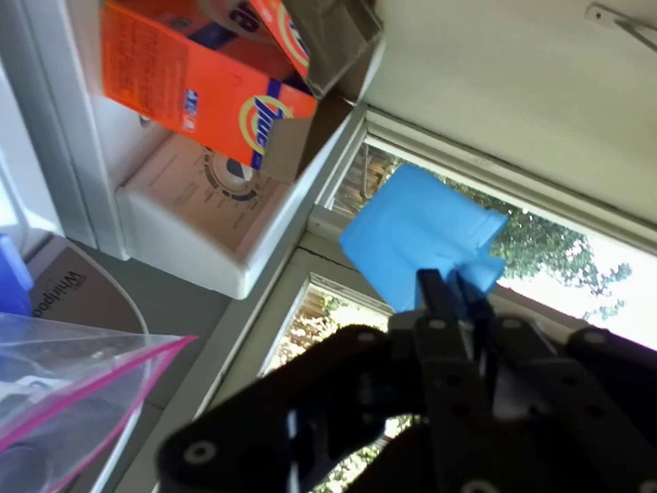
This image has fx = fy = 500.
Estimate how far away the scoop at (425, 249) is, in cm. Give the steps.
Physical size ≈ 4.7 cm
Opposite edges: (382, 299), (470, 199)
Apparent size = sqrt((470 - 382)^2 + (299 - 199)^2) = 133 px
Distance = focal length * physical size / apparent size = 500 * 4.7 / 133 = 17.7 cm
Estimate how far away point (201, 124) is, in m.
0.502
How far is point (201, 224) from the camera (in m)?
0.626
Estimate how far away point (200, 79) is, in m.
0.473
